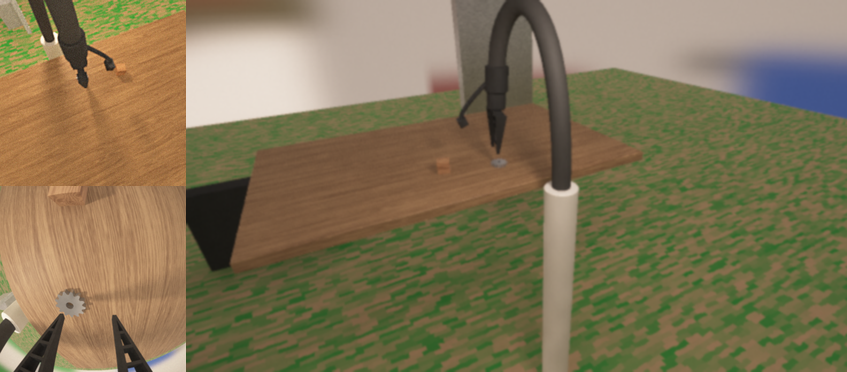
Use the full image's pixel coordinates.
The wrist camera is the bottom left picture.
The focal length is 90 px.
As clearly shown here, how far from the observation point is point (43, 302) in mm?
155

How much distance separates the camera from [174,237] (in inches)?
3.81

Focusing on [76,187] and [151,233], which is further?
[151,233]

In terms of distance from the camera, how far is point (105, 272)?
127 mm

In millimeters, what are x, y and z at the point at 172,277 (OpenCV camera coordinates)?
(146, -4, 121)

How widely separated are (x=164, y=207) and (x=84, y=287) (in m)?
0.188

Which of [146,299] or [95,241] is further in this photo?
[146,299]

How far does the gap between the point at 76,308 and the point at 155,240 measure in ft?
0.536

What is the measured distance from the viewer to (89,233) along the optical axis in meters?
0.109

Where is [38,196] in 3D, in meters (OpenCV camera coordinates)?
(-0.090, -0.134, 0.086)

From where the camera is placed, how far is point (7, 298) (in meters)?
0.885

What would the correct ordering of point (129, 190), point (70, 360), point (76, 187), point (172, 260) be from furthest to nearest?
point (70, 360) > point (172, 260) > point (129, 190) > point (76, 187)

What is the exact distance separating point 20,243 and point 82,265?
0.399ft

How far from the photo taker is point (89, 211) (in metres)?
0.098

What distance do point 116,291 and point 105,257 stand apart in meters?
0.055

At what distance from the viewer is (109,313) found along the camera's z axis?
15.4 cm

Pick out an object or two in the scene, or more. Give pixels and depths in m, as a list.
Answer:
- cube [68,195]: 0.066 m
- gear [72,299]: 0.135 m

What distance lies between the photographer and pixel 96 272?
0.420ft
